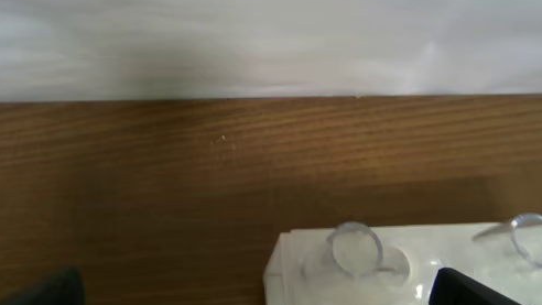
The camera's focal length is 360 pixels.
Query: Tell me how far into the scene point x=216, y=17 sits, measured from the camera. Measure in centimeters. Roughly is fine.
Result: It's roughly 22 cm from the lens.
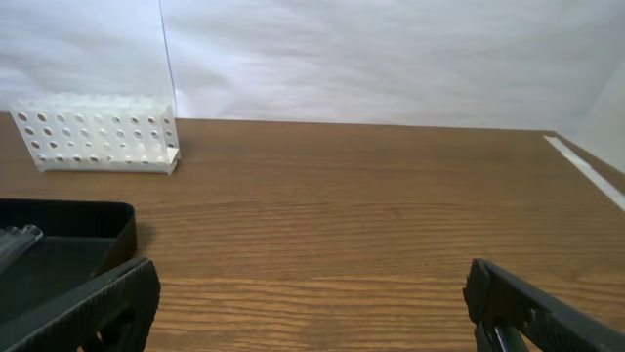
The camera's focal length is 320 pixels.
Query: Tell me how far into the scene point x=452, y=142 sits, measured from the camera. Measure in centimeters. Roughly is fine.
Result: It's roughly 60 cm from the lens.
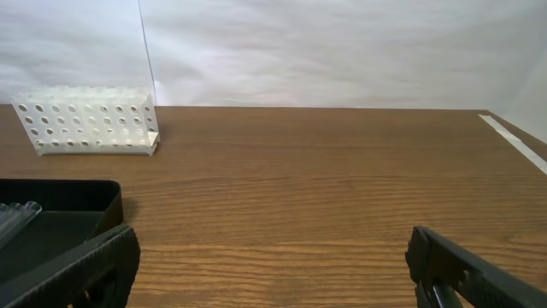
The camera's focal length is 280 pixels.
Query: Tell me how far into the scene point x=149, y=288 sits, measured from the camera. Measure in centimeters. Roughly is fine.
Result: It's roughly 26 cm from the lens.
